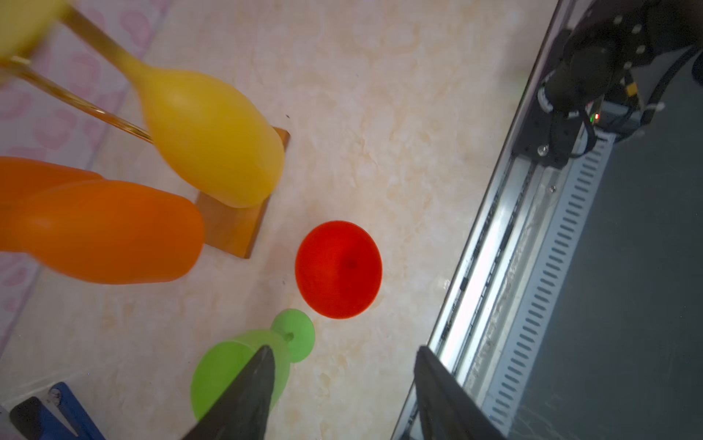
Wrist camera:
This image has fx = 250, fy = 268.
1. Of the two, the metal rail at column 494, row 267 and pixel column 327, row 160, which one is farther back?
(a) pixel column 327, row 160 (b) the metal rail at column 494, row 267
(a)
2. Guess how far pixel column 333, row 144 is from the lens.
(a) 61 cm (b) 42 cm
(b)
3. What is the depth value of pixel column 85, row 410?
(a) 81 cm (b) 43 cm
(b)
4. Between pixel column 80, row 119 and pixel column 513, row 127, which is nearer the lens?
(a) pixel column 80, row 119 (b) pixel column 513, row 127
(b)
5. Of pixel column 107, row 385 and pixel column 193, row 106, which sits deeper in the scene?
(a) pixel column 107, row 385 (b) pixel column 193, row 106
(a)
